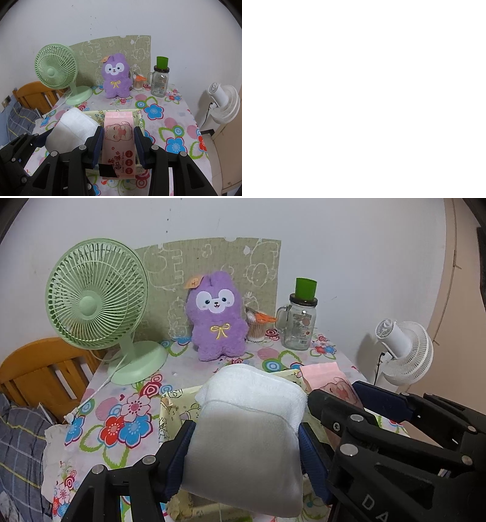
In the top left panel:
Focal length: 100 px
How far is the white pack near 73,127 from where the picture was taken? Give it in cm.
11.5 cm.
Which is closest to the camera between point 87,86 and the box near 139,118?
The box near 139,118.
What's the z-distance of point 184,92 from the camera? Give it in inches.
22.1 in.
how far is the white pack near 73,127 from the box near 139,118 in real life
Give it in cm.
15.6 cm.
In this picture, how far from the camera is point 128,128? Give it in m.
0.117 m.
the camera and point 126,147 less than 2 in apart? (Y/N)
N.
